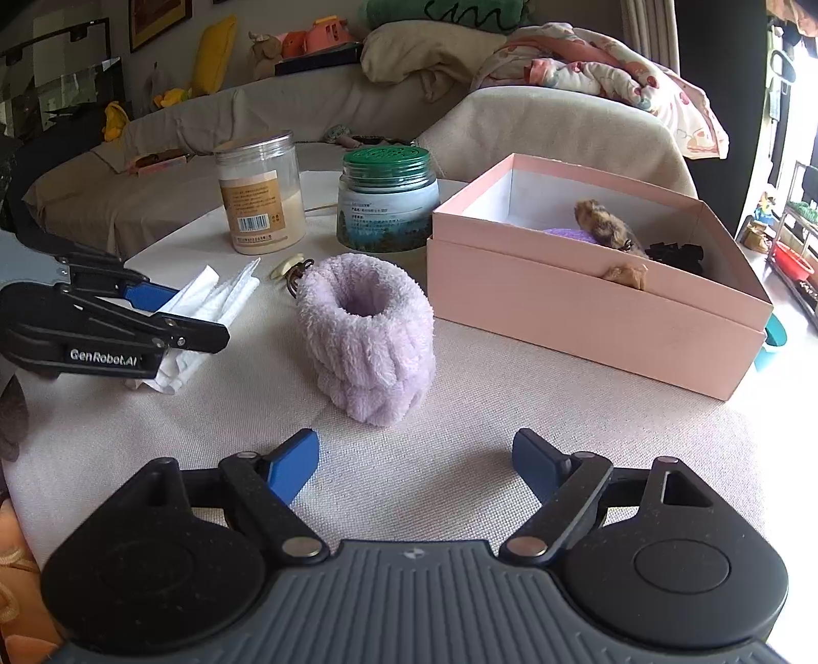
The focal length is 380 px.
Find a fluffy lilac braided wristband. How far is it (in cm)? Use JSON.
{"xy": [366, 337], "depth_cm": 14.4}
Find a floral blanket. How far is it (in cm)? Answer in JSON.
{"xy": [614, 72], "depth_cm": 39.4}
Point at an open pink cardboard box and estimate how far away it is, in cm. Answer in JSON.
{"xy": [588, 317], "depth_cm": 18.6}
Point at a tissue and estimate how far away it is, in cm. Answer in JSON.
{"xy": [215, 302], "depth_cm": 22.0}
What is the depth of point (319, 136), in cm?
109.0
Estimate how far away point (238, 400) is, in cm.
18.5
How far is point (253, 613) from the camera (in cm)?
4.1
